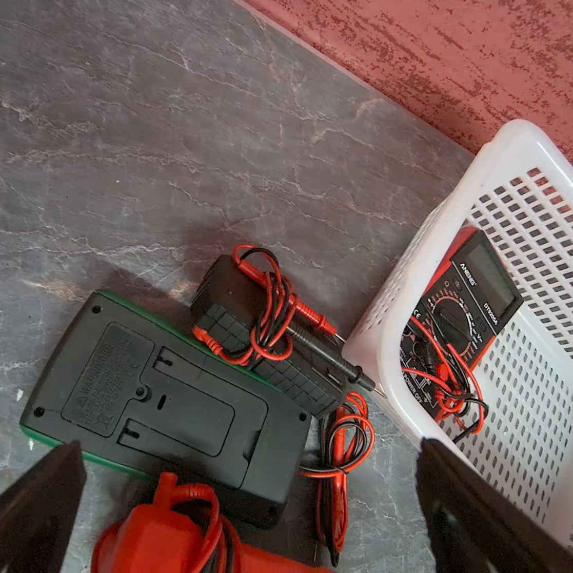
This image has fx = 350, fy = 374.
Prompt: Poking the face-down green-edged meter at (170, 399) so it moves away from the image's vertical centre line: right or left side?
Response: right

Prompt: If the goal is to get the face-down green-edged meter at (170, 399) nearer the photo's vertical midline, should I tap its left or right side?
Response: left

